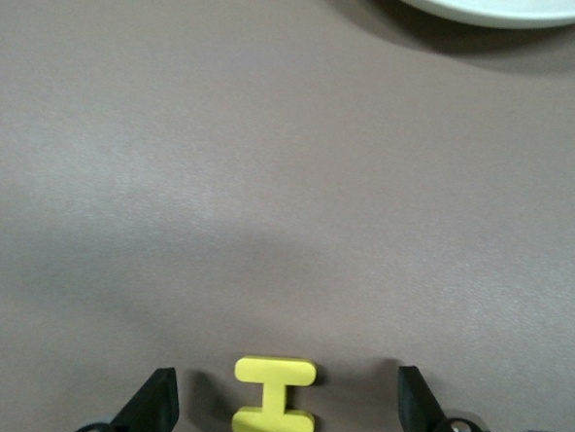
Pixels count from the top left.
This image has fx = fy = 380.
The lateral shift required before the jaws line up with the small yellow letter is 0.007m left.
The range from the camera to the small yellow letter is 0.145m.
